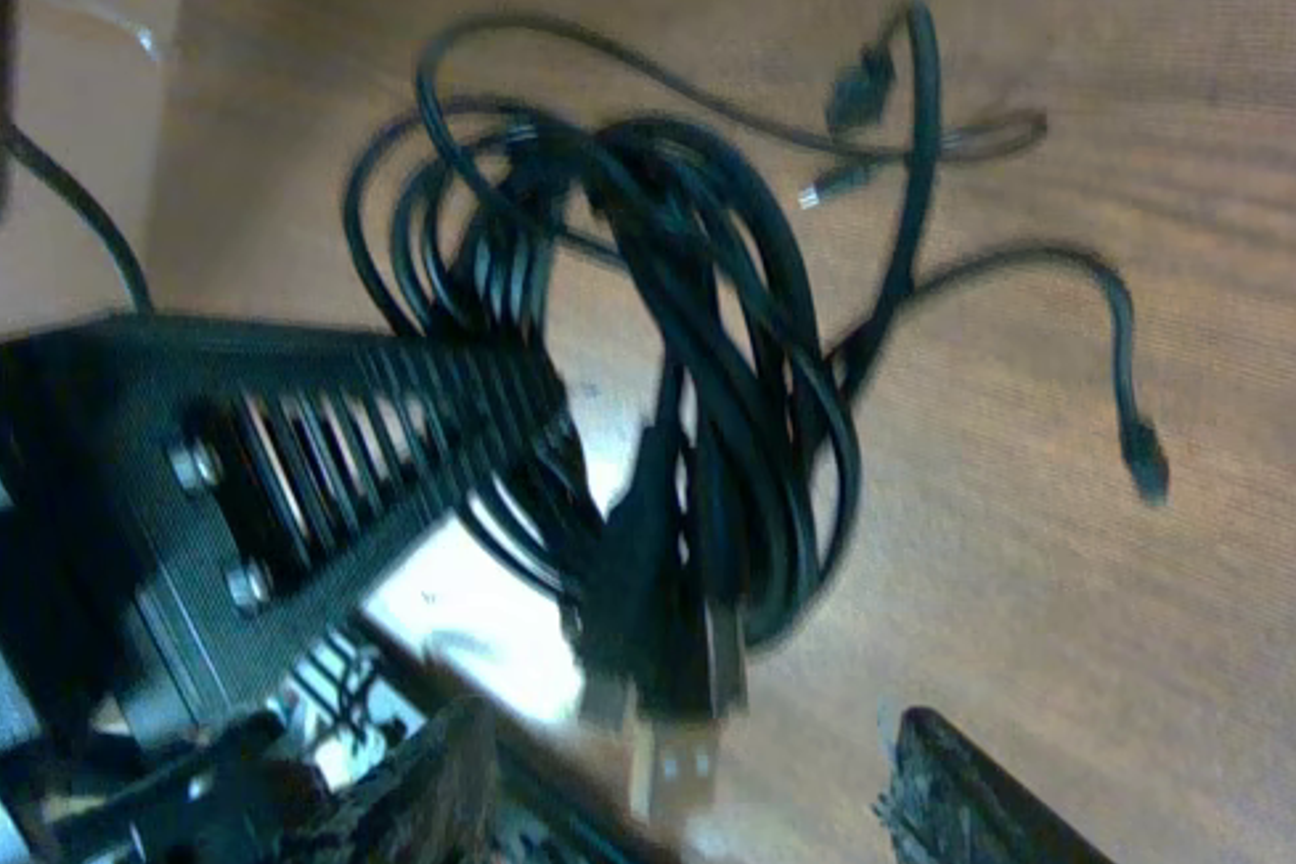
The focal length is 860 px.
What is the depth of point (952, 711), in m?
0.317
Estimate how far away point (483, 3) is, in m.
0.476
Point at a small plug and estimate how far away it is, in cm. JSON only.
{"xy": [1140, 443], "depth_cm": 27.9}
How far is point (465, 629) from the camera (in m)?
0.487
